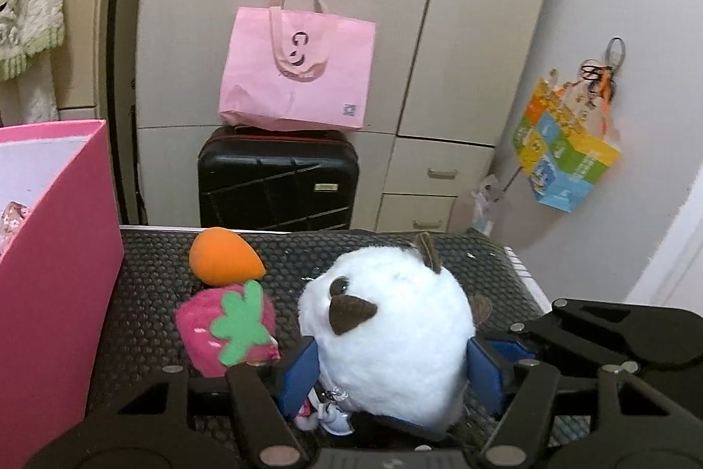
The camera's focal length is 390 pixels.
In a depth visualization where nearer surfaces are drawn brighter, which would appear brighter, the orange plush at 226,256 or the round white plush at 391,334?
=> the round white plush
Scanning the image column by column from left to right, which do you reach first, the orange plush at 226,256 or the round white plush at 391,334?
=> the orange plush
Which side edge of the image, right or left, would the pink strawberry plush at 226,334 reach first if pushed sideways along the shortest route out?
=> left
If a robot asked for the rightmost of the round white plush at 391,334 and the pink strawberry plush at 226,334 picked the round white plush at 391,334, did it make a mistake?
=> no
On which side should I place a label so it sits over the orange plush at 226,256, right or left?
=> left
